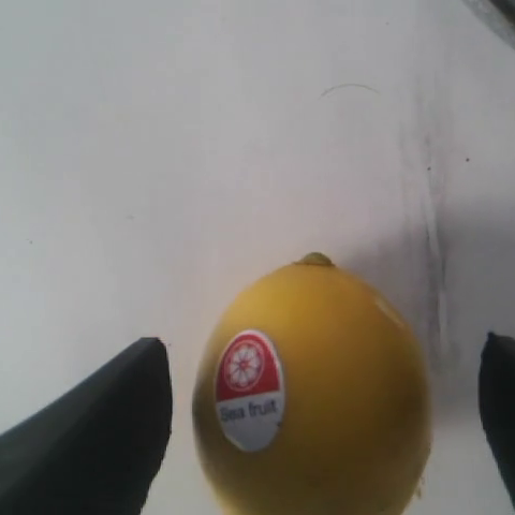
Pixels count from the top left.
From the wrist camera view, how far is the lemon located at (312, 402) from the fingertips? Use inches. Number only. 0.6
